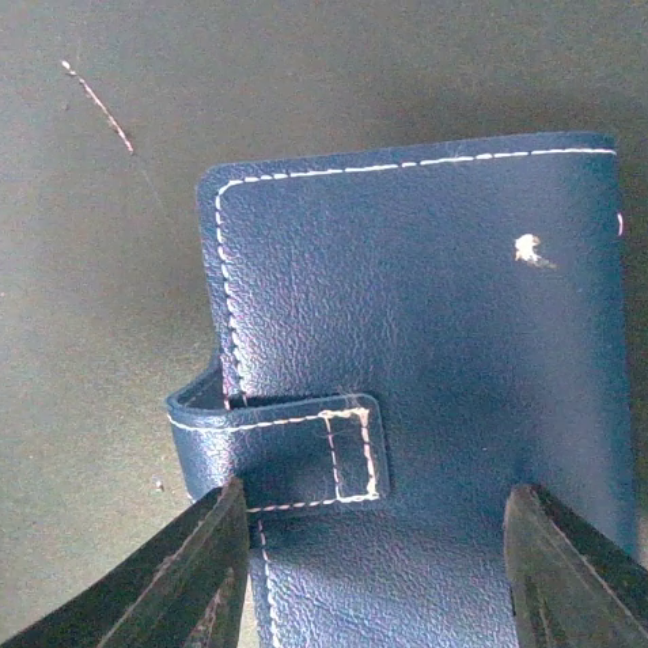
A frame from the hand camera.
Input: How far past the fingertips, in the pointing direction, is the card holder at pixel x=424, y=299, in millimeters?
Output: 14 millimeters
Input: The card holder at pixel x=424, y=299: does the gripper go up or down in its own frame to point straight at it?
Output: up
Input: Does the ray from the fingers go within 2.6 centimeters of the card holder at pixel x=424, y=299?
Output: no
